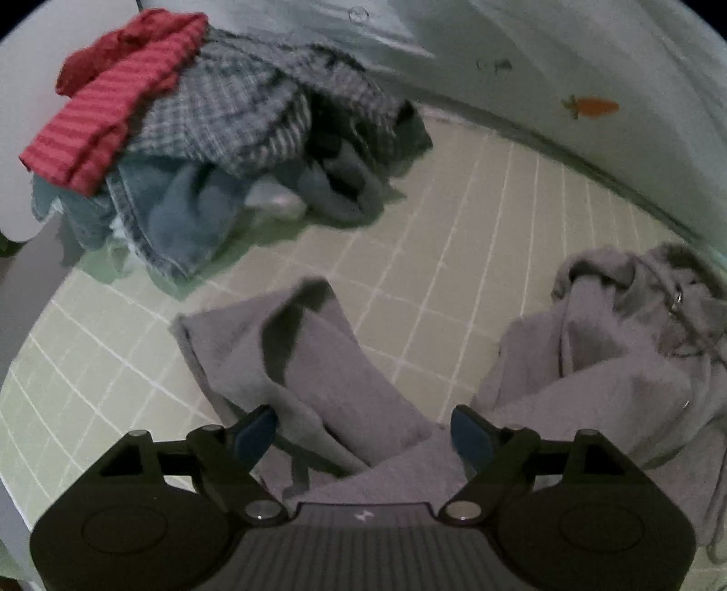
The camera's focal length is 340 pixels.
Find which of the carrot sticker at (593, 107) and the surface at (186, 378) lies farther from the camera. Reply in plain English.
The carrot sticker at (593, 107) is more distant.
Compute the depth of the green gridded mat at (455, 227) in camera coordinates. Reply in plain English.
About 11.5 in from the camera.
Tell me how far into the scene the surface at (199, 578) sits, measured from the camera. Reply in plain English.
1.5 in from the camera.
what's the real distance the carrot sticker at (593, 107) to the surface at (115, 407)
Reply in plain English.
Just about 22.7 in.
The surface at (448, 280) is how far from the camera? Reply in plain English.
It's roughly 10.3 in from the lens.
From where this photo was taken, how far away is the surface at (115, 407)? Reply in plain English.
Depth: 7.8 in.
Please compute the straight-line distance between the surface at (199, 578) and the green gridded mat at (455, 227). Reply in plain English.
~12.0 in
